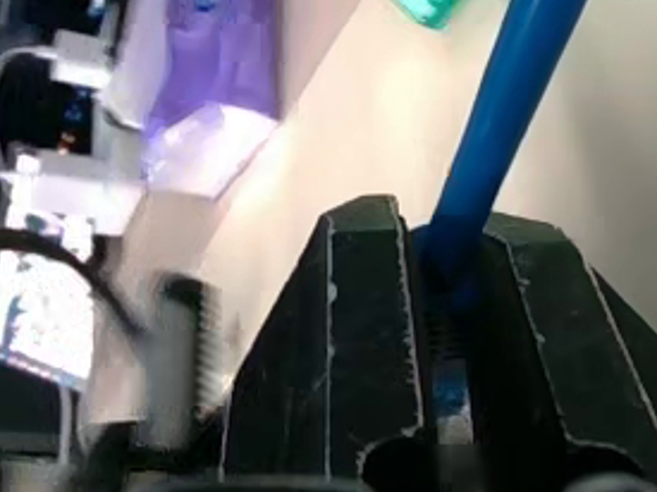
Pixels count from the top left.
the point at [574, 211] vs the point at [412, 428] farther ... point at [574, 211]
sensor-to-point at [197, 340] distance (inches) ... 7.3
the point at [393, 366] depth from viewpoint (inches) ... 2.8
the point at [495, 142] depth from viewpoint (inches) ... 3.4
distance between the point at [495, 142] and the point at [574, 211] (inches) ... 6.4
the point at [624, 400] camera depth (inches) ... 2.8
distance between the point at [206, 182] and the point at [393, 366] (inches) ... 16.6
